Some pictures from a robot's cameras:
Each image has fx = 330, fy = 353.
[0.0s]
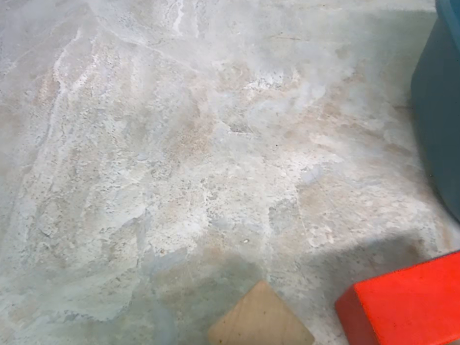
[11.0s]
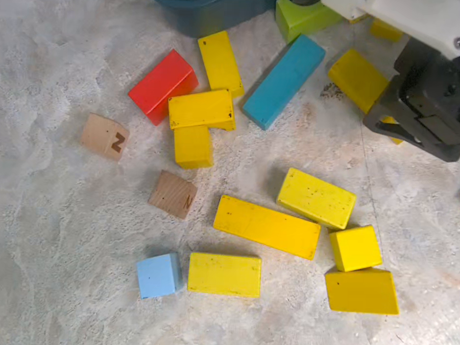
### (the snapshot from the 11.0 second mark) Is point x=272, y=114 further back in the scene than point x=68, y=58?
no

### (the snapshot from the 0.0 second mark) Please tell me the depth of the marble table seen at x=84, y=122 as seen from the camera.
Around 0.207 metres.

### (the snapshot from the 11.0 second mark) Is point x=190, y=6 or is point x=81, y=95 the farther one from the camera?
Probably point x=81, y=95.

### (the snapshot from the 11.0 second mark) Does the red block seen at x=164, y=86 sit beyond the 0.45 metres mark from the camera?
no

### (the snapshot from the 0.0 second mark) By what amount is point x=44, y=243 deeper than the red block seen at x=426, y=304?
0.042 metres, approximately.

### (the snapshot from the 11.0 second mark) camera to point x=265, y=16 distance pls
Approximately 0.333 metres.

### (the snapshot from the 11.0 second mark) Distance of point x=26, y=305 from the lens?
The depth is 0.304 metres.

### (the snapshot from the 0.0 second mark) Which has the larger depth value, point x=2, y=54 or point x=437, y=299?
That's point x=2, y=54.

